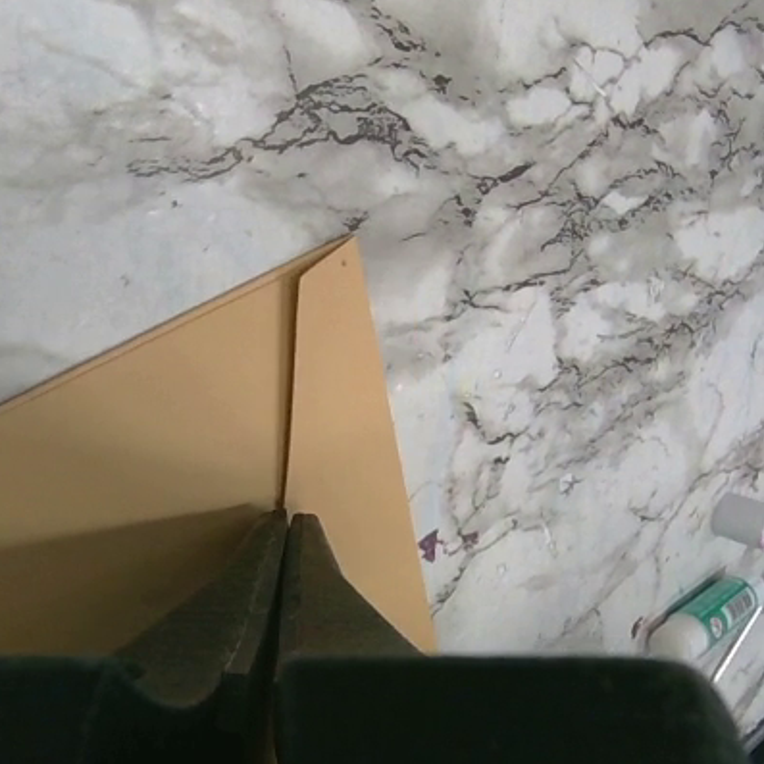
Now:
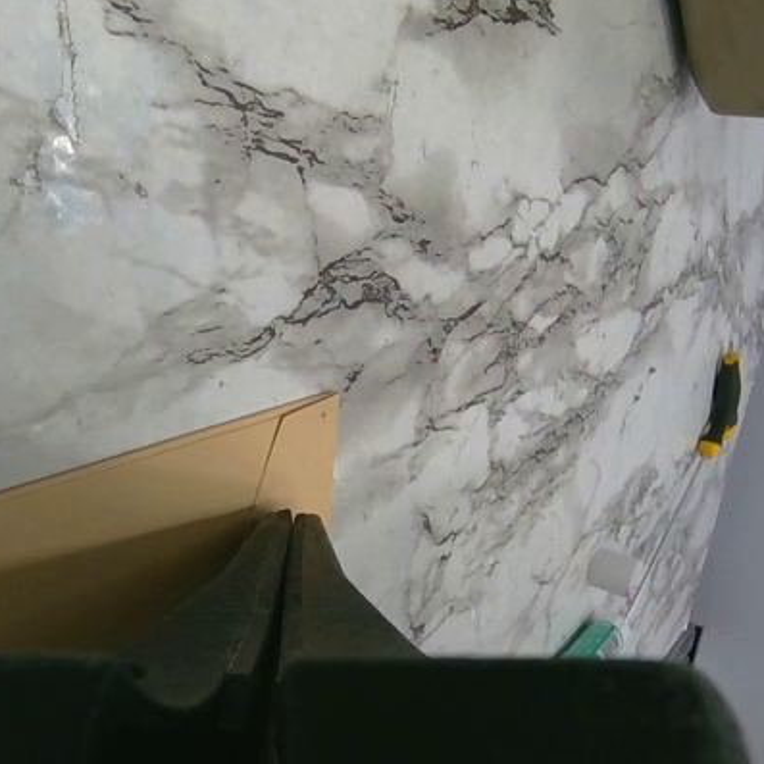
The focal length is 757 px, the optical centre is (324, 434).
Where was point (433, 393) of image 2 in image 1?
[469, 262]
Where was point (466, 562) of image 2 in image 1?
[532, 472]
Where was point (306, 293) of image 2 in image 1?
[281, 116]
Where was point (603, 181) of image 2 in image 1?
[703, 40]
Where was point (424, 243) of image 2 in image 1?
[441, 80]
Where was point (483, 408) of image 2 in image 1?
[543, 293]
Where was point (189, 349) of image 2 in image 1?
[129, 158]
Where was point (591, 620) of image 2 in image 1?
[720, 576]
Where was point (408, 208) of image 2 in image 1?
[416, 35]
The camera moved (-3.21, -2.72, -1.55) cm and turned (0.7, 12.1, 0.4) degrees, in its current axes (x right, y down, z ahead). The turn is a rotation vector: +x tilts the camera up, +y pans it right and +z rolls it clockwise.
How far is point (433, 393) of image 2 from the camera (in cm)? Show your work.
Match in image 1: (469, 262)
Lens distortion: small
Without the rotation = (469, 262) rotated by (-0.7, -12.1, -0.4) degrees = (306, 274)
Shift in x = 306 − 433 = -127 px
Pixels from centre = 306 − 324 = -18 px
Depth = (focal length × move right − pixels from centre × move ahead) / shift = (757 × (-3.21) − (-18) × (-1.55)) / (-127) = (-2429.97 − 27.9) / (-127) = -2457.87 / (-127) = 19.4 cm
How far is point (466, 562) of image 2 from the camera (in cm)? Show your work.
Match in image 1: (532, 472)
Lens distortion: small
Without the rotation = (532, 472) rotated by (-0.7, -12.1, -0.4) degrees = (368, 479)
Shift in x = 368 − 466 = -98 px
Pixels from centre = 368 − 324 = 44 px
Depth = (focal length × move right − pixels from centre × move ahead) / shift = (757 × (-3.21) − 44 × (-1.55)) / (-98) = (-2429.97 − (-68.2)) / (-98) = -2361.77 / (-98) = 24.1 cm
